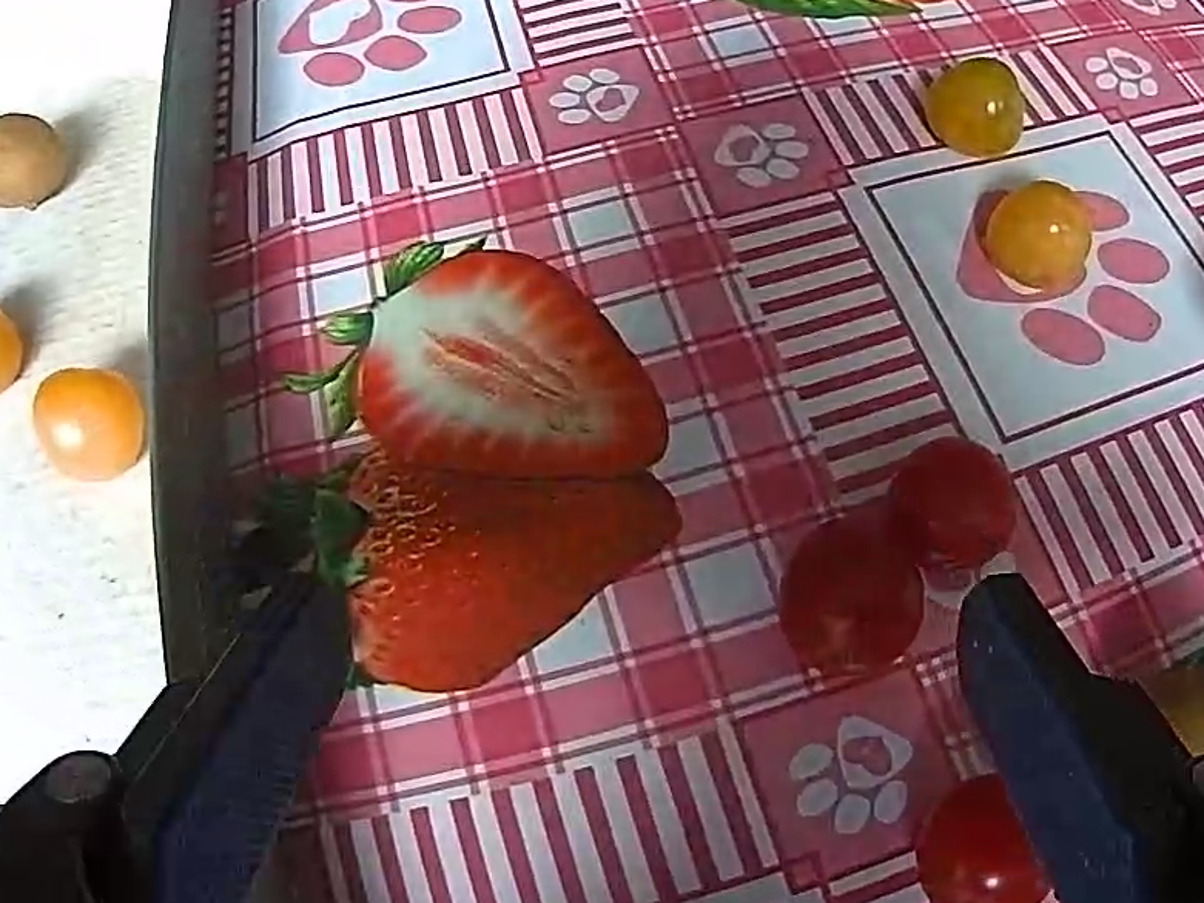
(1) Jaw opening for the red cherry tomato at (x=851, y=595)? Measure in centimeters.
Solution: 2.1 centimeters
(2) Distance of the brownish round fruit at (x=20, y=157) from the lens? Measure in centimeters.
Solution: 18.6 centimeters
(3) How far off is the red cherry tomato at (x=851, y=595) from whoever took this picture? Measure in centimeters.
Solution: 13.1 centimeters
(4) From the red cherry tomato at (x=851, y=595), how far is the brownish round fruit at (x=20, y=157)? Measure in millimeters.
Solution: 201 millimeters
